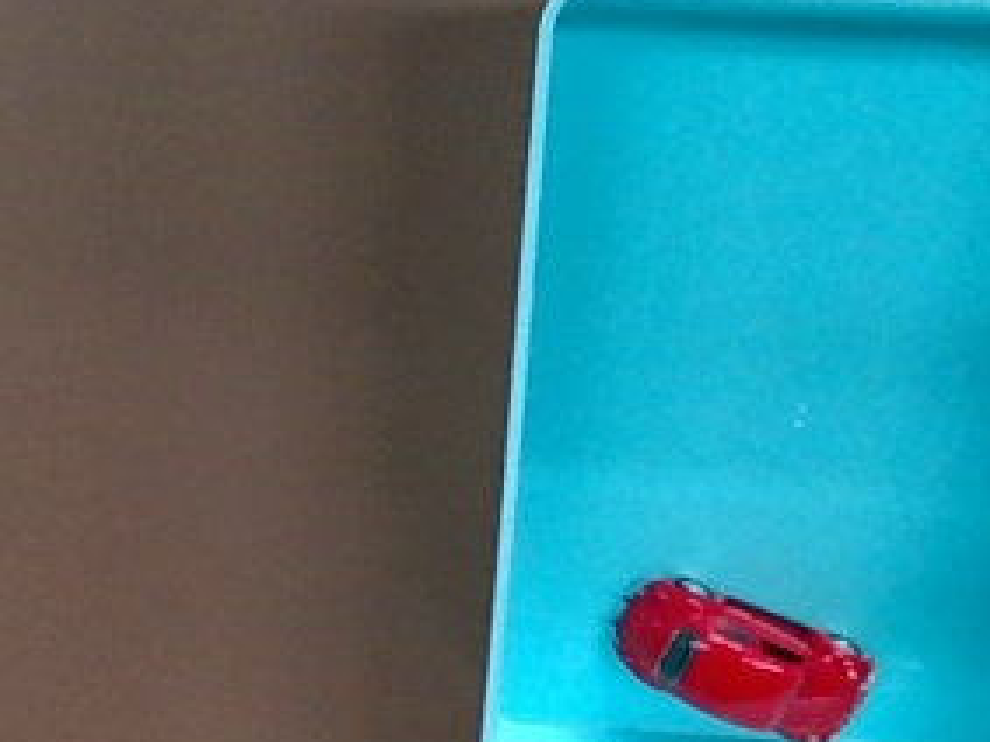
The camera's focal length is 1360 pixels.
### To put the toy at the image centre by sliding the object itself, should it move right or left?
left

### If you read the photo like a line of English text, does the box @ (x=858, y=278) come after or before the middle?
after

